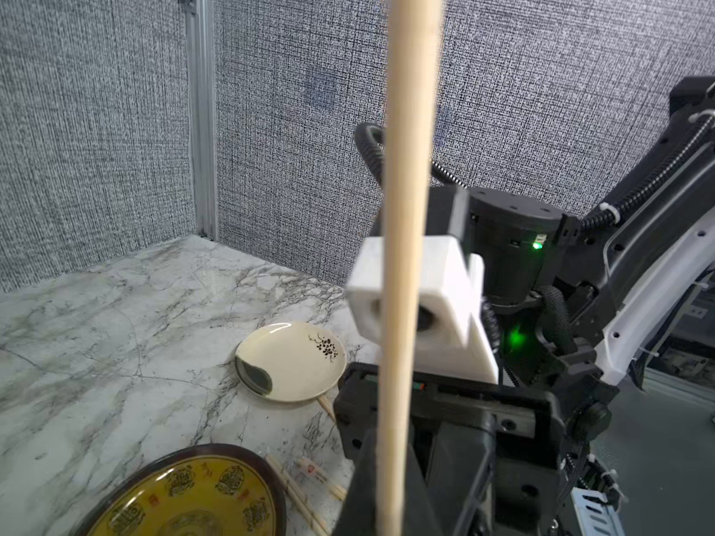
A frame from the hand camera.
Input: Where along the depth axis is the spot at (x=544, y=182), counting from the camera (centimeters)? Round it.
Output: Somewhere near 52 cm.
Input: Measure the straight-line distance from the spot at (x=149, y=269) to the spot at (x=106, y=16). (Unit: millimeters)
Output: I'd say 382 mm.
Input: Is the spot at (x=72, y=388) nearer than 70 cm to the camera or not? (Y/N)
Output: Y
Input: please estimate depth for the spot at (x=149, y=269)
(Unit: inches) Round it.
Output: The camera is 22 in from the spot at (x=149, y=269).
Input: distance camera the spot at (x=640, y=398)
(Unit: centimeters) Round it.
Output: It's 50 cm away.
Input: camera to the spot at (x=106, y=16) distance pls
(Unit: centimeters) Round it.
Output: Around 52 cm.
